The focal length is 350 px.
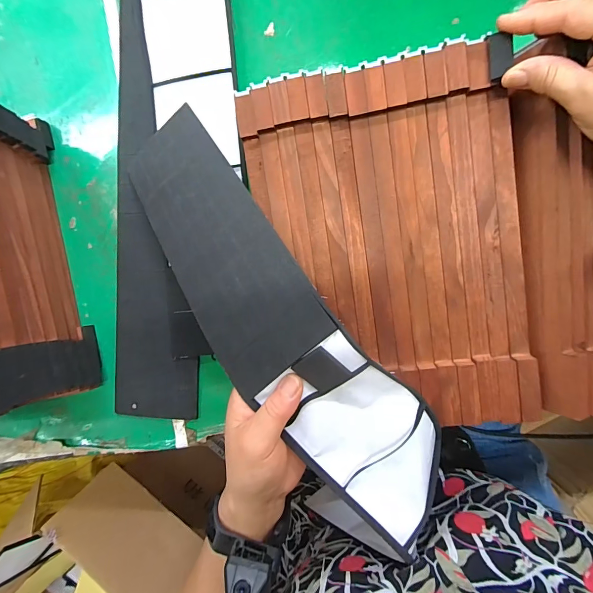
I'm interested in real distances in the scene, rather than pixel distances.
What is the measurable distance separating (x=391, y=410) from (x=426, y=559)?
0.377 feet

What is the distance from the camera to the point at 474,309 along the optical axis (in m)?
0.29

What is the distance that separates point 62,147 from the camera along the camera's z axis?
0.41 m

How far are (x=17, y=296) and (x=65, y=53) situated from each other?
11.49 inches

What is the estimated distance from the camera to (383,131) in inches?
11.17

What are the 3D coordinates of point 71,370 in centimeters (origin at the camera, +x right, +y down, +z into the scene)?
(-22.1, 7.3, 34.2)

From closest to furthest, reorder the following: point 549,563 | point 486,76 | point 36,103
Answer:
point 549,563 < point 486,76 < point 36,103

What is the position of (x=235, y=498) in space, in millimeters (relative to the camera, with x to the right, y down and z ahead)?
(-47, 155, 268)

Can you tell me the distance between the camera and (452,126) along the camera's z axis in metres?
0.28

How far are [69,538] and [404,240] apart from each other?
0.63 metres

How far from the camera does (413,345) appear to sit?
0.30 meters

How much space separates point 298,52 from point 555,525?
0.47 m

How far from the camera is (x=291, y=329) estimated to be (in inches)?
9.76

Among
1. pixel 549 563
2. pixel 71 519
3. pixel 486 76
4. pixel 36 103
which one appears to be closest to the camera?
pixel 549 563

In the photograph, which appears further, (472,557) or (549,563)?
(472,557)

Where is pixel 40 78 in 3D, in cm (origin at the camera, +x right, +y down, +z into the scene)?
(-29.9, -25.4, 40.8)

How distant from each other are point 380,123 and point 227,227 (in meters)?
0.15

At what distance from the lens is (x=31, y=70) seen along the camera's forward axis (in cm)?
41.0

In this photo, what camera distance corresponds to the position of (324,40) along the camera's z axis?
1.173 feet

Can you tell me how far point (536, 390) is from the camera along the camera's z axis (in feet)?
0.91

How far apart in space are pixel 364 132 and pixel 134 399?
0.35 meters

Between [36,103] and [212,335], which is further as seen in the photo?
[36,103]

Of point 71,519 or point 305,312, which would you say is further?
point 71,519
